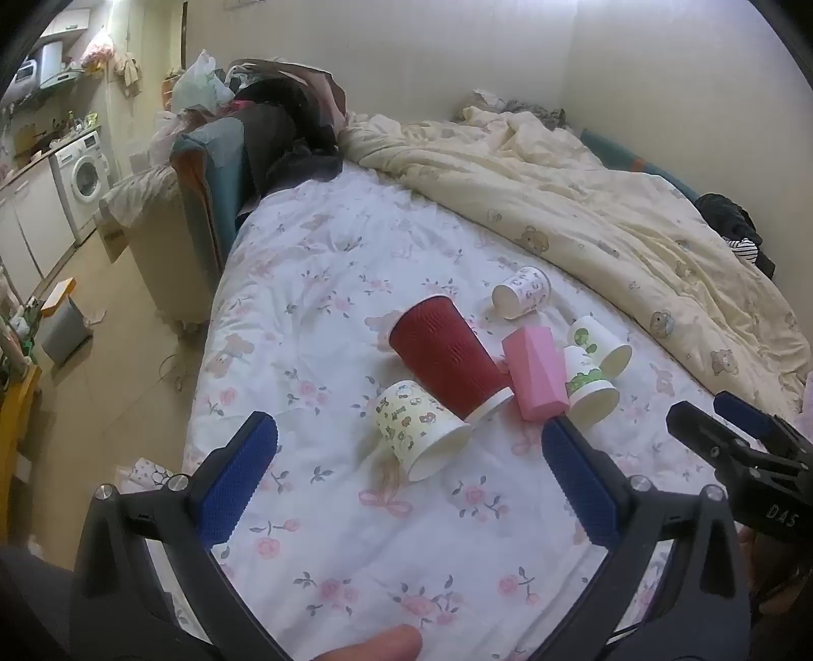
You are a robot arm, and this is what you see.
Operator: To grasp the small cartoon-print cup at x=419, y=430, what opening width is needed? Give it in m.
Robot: 0.058 metres
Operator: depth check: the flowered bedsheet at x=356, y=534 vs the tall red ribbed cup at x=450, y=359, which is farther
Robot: the tall red ribbed cup
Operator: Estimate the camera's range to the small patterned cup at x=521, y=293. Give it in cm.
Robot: 41.2 centimetres
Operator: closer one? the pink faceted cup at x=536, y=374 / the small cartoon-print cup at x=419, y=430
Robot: the small cartoon-print cup
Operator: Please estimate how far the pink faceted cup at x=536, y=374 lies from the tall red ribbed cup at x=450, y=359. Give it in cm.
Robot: 9.7 centimetres
